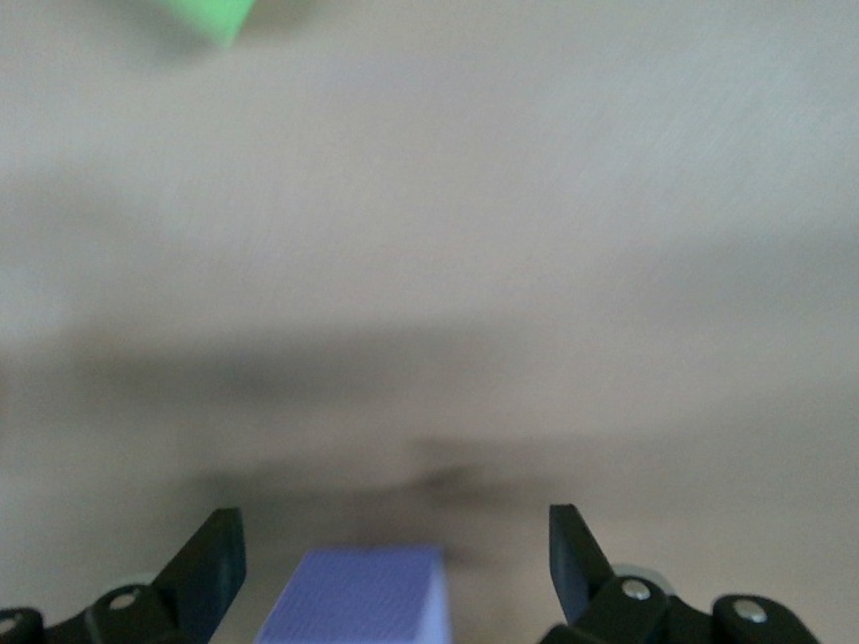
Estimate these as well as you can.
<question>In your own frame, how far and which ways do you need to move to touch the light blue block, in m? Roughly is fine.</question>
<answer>0.02 m left; 0.03 m down; 0.00 m forward</answer>
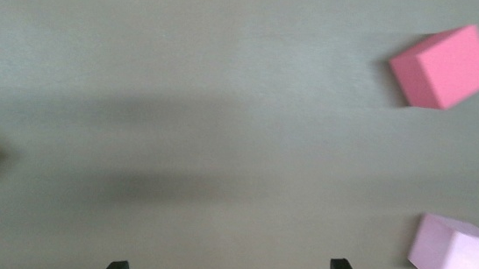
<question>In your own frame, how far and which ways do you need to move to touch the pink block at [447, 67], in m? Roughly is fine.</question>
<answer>0.20 m right; 0.11 m up; 0.17 m forward</answer>
